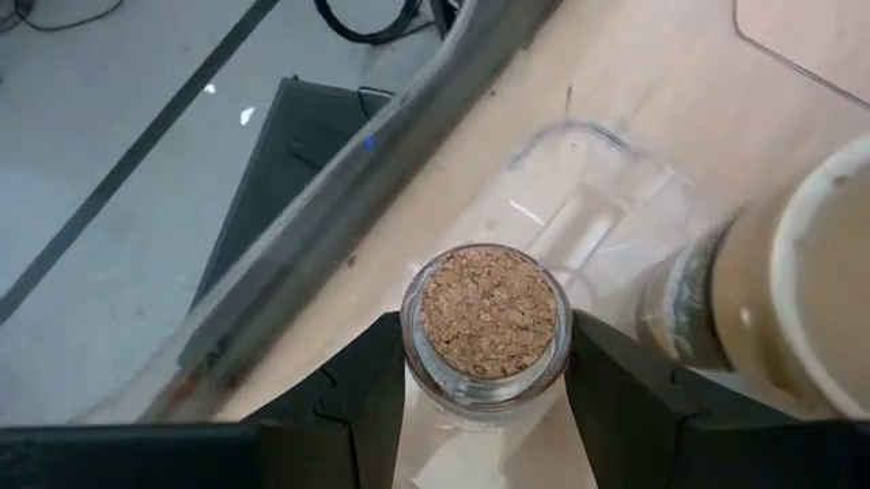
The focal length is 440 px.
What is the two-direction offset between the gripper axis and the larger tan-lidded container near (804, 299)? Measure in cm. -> Right by 4 centimeters, then up by 3 centimeters.
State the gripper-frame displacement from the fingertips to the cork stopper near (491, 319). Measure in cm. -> Right by 0 centimeters, then up by 1 centimeter, then back by 2 centimeters.
